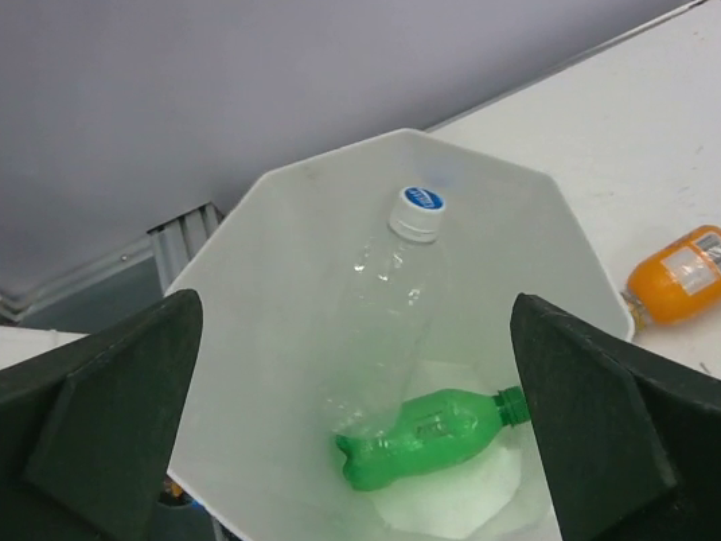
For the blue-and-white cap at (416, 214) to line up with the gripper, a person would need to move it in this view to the left.
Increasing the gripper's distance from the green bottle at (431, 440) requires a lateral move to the left.
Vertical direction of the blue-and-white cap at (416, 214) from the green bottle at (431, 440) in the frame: up
